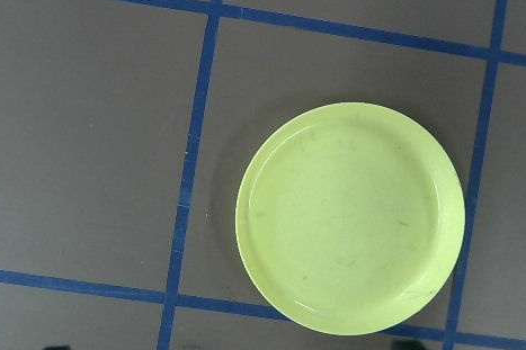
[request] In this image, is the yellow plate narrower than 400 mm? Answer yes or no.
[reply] Yes
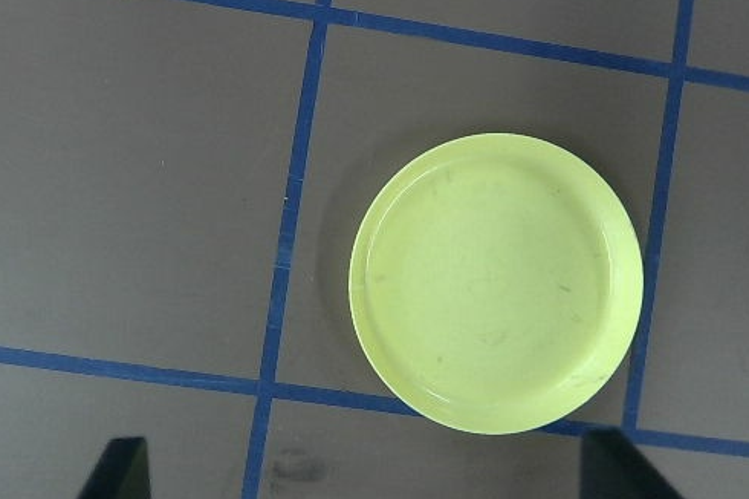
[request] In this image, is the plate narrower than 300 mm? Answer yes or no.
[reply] Yes
